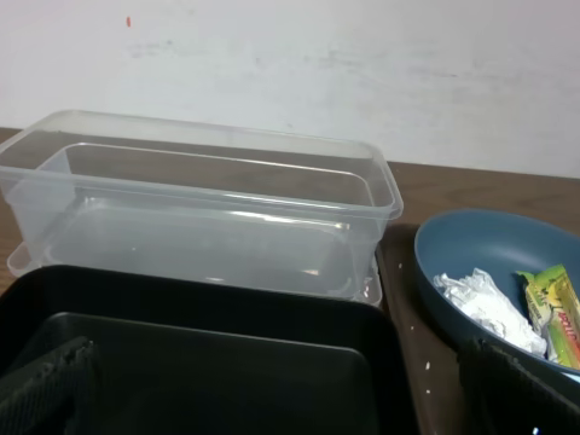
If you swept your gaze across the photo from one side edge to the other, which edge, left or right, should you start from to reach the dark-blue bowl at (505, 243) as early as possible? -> right
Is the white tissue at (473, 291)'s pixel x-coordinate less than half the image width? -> no
